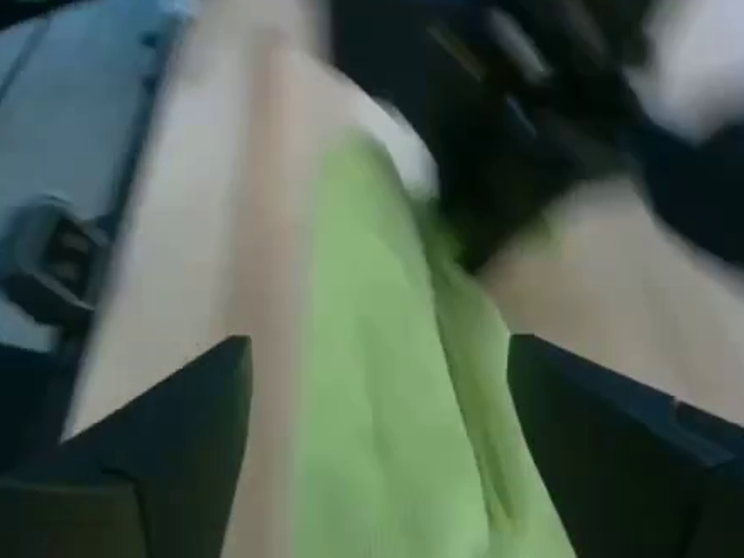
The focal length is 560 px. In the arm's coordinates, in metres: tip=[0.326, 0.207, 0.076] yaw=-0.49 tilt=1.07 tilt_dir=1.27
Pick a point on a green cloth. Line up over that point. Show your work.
Green cloth: pixel (421, 494)
Going straight down, the gripper lands at: (461, 483)
Error right in the image ≈ -0.012 m
Error up in the image ≈ -0.002 m
Image right, in the arm's axes = (cos(yaw), sin(yaw)) = (cos(-0.49), sin(-0.49)) = (0.882, -0.471)
Image up, in the arm's axes = (-sin(yaw), cos(yaw)) = (0.471, 0.882)
Move = error right × image right + error up × image up = -0.012 × (0.882, -0.471) + (-0.002) × (0.471, 0.882) = (-0.012, 0.004) m
Target = tip + move = (0.326, 0.207) + (-0.012, 0.004) = (0.314, 0.211) m
Length of the move = √((-0.012)² + 0.004²) = 0.013 m
Lined up to begin with (within 0.02 m)? 0.013 < 0.02, so yes
